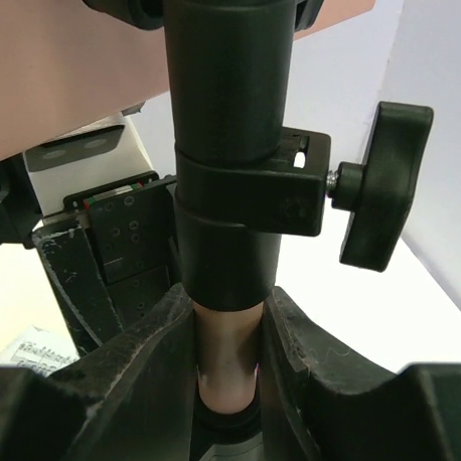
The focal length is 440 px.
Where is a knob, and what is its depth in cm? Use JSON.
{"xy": [370, 186], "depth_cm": 9.6}
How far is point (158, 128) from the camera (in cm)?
73.0
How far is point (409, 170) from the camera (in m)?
0.10
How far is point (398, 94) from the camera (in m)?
0.74
